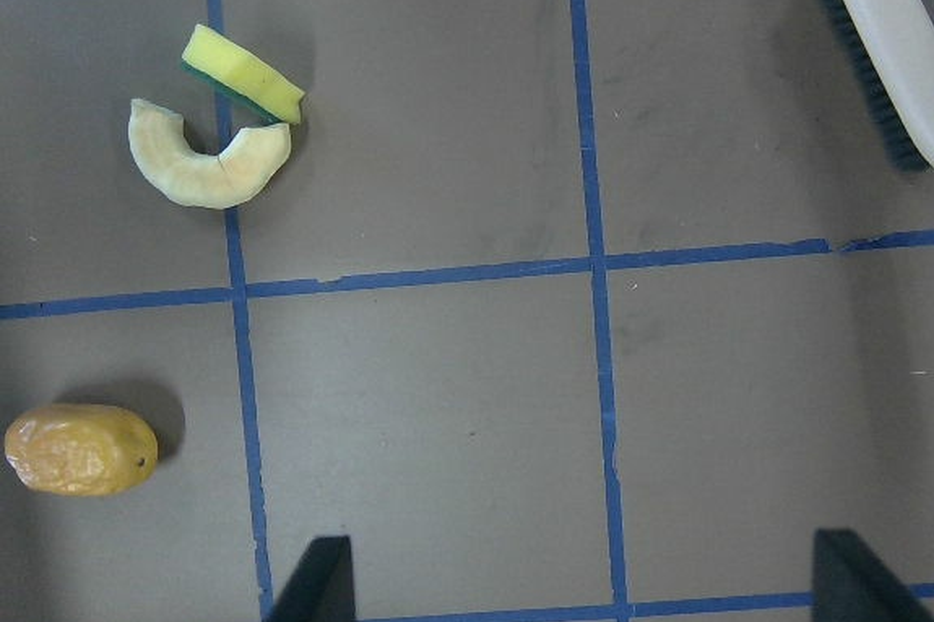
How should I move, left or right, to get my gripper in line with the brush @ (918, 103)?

right

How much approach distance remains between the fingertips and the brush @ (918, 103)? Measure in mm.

297

